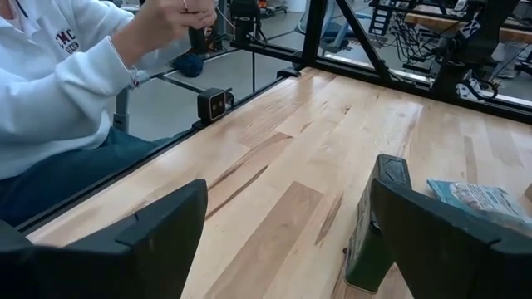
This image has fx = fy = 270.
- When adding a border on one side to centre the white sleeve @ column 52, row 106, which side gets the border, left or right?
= left
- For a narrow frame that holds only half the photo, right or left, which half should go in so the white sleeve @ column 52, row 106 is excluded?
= right
